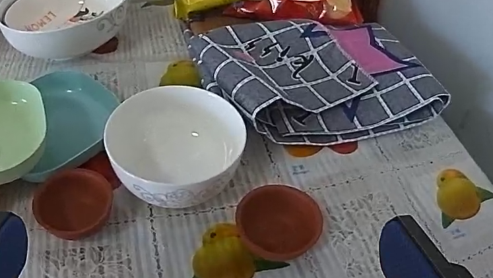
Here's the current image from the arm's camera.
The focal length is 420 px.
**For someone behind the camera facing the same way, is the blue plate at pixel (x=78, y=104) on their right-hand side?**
No.

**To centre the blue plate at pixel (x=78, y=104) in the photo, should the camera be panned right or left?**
Left.

